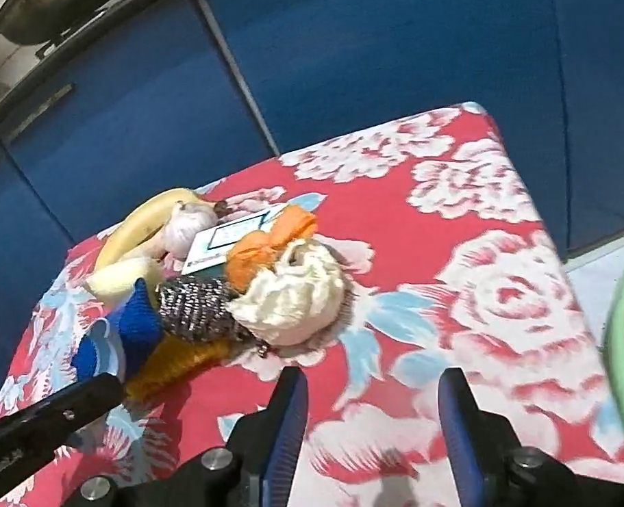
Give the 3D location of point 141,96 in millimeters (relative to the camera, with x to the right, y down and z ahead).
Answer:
(-243, -216, 525)

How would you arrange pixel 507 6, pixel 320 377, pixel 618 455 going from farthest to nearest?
pixel 507 6 > pixel 320 377 > pixel 618 455

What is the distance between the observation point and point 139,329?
0.752 ft

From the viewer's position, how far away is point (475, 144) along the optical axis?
0.324 meters

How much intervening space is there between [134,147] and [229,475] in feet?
1.920

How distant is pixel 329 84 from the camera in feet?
1.783

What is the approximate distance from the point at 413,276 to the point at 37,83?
0.582 m

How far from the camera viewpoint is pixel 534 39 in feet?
1.651

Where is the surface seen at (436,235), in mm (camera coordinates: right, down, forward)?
(81, -12, 266)

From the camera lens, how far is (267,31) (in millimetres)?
491

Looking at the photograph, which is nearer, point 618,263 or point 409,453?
point 409,453

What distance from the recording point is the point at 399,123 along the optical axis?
1.326 feet

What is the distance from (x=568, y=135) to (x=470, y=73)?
9.04 inches

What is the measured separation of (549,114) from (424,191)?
0.448 m

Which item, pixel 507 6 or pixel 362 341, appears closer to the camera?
pixel 362 341

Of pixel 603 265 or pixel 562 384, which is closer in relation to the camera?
pixel 562 384

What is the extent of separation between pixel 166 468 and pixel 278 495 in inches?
7.00

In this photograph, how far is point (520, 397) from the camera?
166 millimetres

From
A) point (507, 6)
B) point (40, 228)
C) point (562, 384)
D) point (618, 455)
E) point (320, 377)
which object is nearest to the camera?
point (618, 455)

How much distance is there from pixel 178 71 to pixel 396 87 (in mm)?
302

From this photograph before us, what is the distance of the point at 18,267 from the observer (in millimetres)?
661

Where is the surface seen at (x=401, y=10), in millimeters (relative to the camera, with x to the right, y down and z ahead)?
(106, -323, 482)

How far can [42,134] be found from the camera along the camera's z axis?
529mm
